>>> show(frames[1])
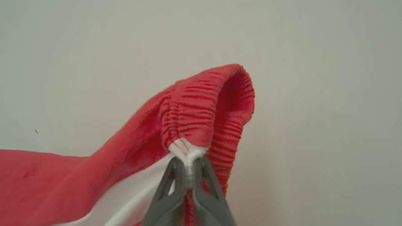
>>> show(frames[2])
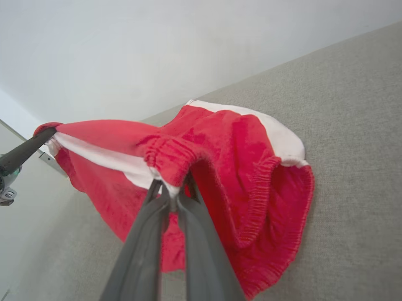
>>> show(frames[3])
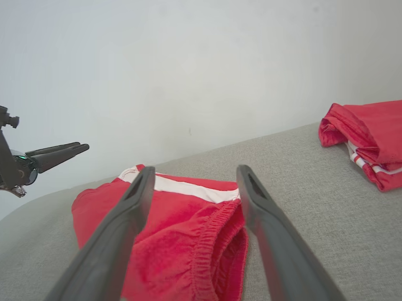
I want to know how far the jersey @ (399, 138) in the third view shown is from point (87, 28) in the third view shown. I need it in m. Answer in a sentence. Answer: A string stretched from the jersey @ (399, 138) in the third view shown to point (87, 28) in the third view shown would measure 0.682 m.
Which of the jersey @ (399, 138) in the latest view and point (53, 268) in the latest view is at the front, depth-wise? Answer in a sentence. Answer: Between point (53, 268) in the latest view and the jersey @ (399, 138) in the latest view, the nearer to the camera turns out to be the jersey @ (399, 138) in the latest view.
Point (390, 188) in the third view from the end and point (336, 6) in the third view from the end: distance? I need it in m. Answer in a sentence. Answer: A straight line from point (390, 188) in the third view from the end to point (336, 6) in the third view from the end would be 0.170 m long.
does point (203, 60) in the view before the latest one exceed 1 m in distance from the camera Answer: no
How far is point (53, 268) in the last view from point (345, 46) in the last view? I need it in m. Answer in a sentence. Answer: As the crow flies, point (53, 268) in the last view to point (345, 46) in the last view is 0.730 m.
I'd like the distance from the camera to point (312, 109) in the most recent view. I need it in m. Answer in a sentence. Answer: From where the picture was taken, point (312, 109) in the most recent view is about 0.572 m away.
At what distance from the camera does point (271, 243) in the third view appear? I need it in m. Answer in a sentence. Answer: Point (271, 243) in the third view appears at a camera distance of 0.066 m.
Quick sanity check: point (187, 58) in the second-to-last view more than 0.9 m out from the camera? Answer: no
